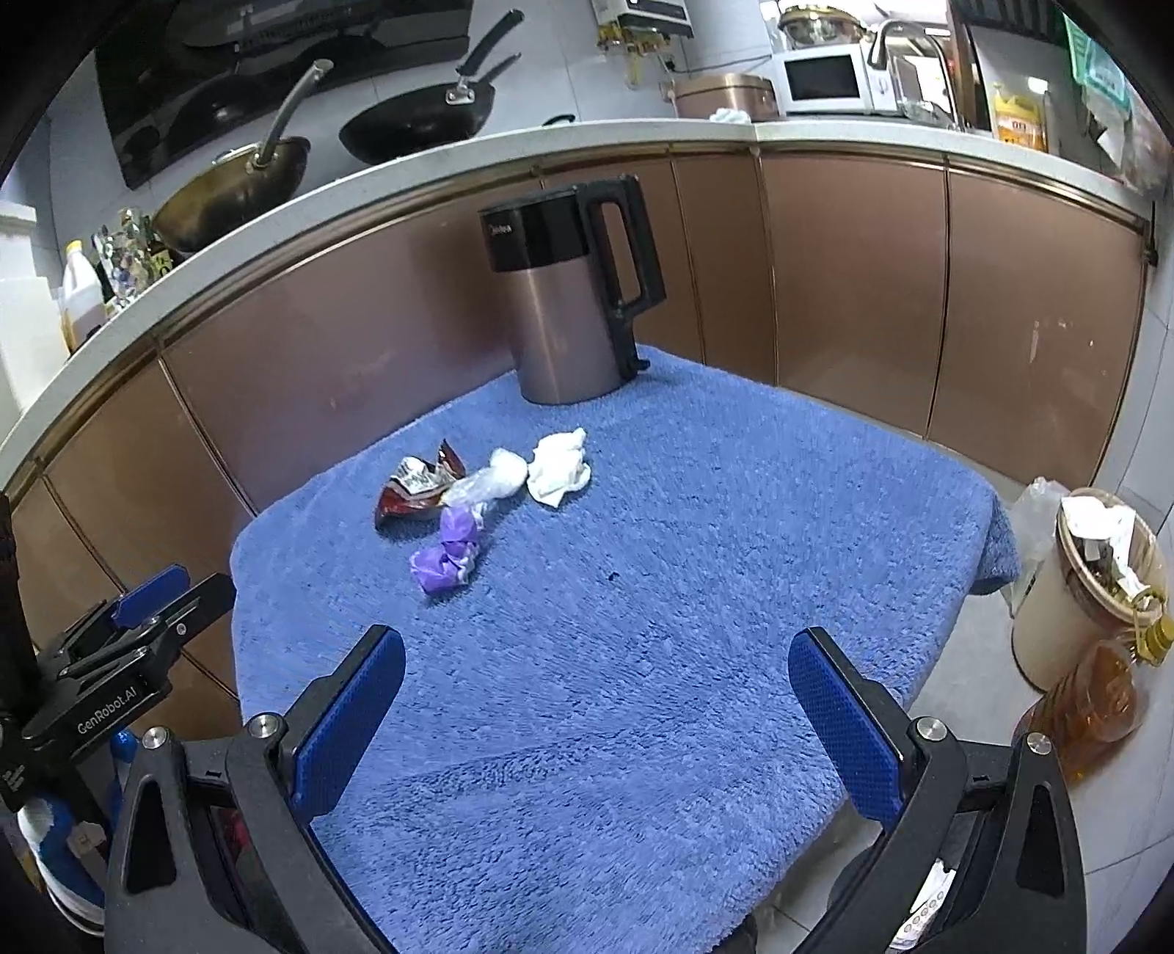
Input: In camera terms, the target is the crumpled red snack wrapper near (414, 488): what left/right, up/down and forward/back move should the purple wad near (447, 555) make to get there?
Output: 6.8 cm to the left, 5.3 cm up and 9.9 cm forward
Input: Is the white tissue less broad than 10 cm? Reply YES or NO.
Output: YES
